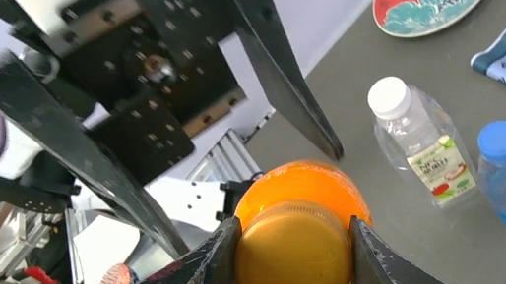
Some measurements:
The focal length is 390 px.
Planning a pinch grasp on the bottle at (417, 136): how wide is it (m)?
0.077
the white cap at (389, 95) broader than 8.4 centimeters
No
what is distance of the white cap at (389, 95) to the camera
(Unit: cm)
37.4
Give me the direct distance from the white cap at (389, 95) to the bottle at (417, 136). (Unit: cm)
5.6
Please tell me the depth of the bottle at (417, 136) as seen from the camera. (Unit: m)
0.398
